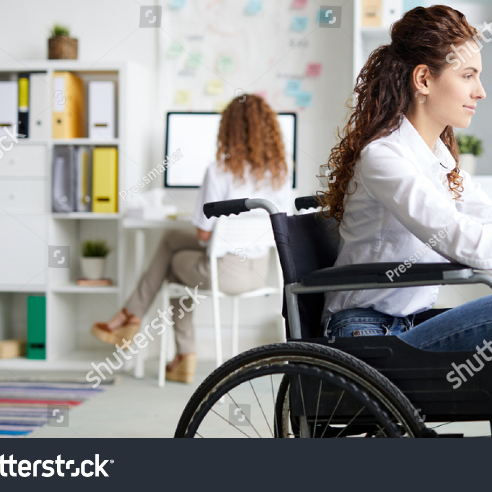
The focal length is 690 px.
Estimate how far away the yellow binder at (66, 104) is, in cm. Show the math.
Edges: (67, 71), (67, 138)
Real size ≈ 31.6 cm
Size in the image = 138 - 71 = 67 px
Distance = focal length · real size / size in the image = 690 · 31.6 / 67 = 325.4 cm
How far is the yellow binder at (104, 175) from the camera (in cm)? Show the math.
Edges: (105, 147), (104, 212)
Real size ≈ 30.6 cm
Size in the image = √((105 - 104)² + (212 - 147)²) = 65 px
Distance = focal length · real size / size in the image = 690 · 30.6 / 65 = 324.8 cm
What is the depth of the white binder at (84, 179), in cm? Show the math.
Edges: (83, 145), (82, 212)
Real size ≈ 31.3 cm
Size in the image = √((83 - 82)² + (212 - 145)²) = 67 px
Distance = focal length · real size / size in the image = 690 · 31.3 / 67 = 322.3 cm
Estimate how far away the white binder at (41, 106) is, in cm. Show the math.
Edges: (40, 73), (40, 139)
Real size ≈ 31.3 cm
Size in the image = 139 - 73 = 66 px
Distance = focal length · real size / size in the image = 690 · 31.3 / 66 = 327.2 cm
